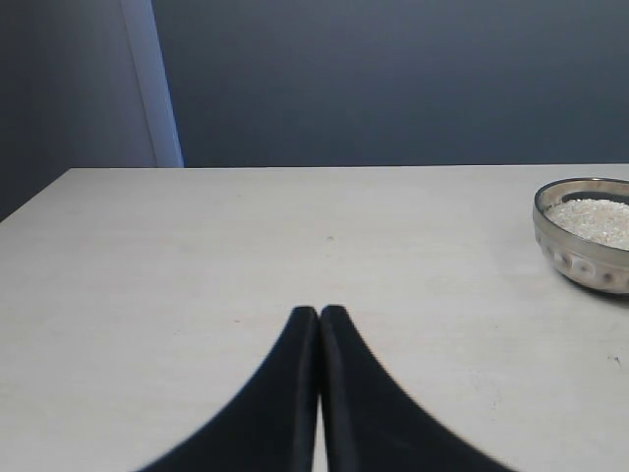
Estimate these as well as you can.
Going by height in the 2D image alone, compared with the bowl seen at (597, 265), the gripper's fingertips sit lower.
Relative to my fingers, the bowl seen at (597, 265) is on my right.
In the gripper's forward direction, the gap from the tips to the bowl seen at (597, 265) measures 26.7 centimeters.
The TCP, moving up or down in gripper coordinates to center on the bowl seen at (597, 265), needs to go 11.2 centimeters down.
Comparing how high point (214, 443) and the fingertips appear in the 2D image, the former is lower.
